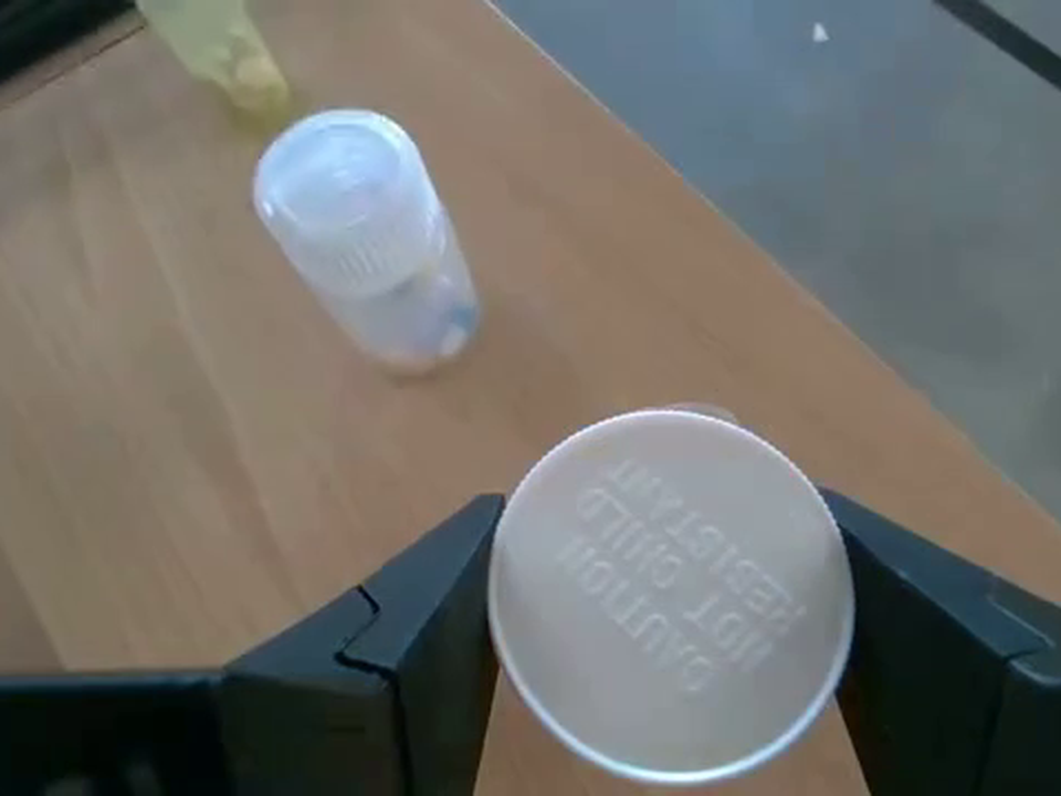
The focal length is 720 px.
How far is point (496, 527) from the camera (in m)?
0.092
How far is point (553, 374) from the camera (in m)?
0.184
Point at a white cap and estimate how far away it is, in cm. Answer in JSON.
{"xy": [673, 575], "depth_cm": 8.6}
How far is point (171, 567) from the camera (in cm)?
17.0
